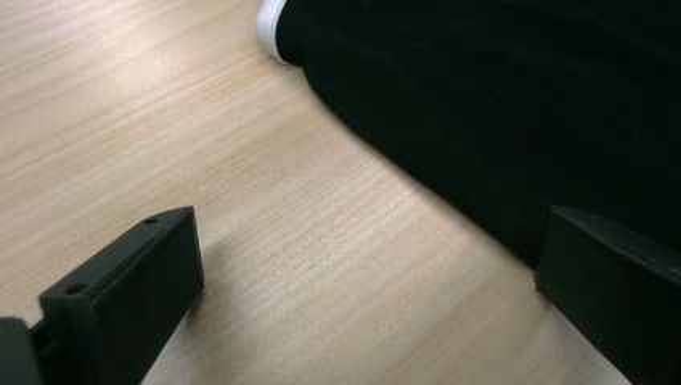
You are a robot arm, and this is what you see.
Operator: Estimate depth: point x=439, y=146. Measure in metres.
Robot: Somewhere near 0.105 m.
Operator: what is distance of the black fabric at x=496, y=103 to the camera
Measure in metres.
Robot: Somewhere near 0.130 m.
Operator: distance camera point x=123, y=209
Measure in metres.
Robot: I'd say 0.111 m.
Operator: Find the distance between point x=384, y=97 and the camera. Measure in metres.
Robot: The depth is 0.127 m.
Operator: Find the distance between point x=364, y=294 and the camera. Measure in metres.
Robot: About 0.100 m from the camera.
